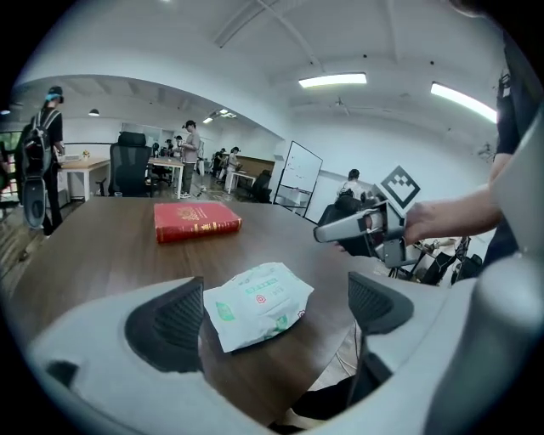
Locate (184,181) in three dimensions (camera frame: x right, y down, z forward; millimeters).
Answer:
(-2231, -842, 2700)

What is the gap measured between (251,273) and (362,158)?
3.462m

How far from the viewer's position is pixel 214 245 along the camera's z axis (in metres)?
0.361

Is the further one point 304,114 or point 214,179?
point 214,179

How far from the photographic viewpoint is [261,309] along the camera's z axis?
18.5cm

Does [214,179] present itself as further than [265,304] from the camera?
Yes

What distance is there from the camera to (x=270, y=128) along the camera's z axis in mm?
3212

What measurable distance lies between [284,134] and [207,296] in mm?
4346

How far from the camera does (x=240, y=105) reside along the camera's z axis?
2.397 metres

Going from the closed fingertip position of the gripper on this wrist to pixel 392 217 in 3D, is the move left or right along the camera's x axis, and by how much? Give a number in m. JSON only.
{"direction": "right", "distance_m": 0.160}

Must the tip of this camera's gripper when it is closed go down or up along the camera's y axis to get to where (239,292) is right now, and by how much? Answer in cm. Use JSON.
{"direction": "down", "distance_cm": 8.2}

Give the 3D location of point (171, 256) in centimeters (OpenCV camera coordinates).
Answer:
(-26.3, 10.2, 26.1)

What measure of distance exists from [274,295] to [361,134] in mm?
3750

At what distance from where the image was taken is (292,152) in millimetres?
2504

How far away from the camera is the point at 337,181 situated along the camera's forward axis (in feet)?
10.148

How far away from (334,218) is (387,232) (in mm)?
1112

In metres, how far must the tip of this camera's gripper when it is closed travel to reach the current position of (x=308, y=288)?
0.206

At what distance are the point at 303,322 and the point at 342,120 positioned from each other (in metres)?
4.098

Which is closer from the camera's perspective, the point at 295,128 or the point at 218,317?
the point at 218,317

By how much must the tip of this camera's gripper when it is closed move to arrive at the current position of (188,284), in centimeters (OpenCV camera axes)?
(-7.3, -0.3, -3.3)

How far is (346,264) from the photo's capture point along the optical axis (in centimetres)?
47.0

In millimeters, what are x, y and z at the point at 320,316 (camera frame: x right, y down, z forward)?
(98, 222, 231)

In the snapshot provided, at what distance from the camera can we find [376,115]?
211.5 cm

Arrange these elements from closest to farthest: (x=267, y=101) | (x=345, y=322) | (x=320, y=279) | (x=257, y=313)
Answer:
(x=257, y=313) → (x=345, y=322) → (x=320, y=279) → (x=267, y=101)

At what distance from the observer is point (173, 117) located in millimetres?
3524

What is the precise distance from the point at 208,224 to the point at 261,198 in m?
3.542

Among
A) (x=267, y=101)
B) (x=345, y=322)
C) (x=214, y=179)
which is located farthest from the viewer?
(x=214, y=179)
